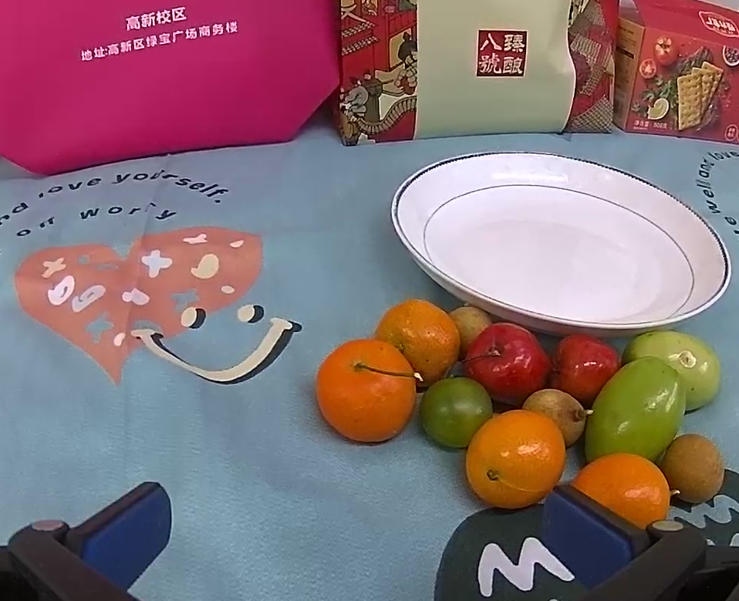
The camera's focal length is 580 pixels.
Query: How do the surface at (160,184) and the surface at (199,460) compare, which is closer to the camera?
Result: The surface at (199,460)
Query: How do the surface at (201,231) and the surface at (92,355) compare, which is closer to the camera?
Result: The surface at (92,355)
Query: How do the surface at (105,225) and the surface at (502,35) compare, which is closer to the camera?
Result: The surface at (105,225)
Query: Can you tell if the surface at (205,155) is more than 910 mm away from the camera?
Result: No
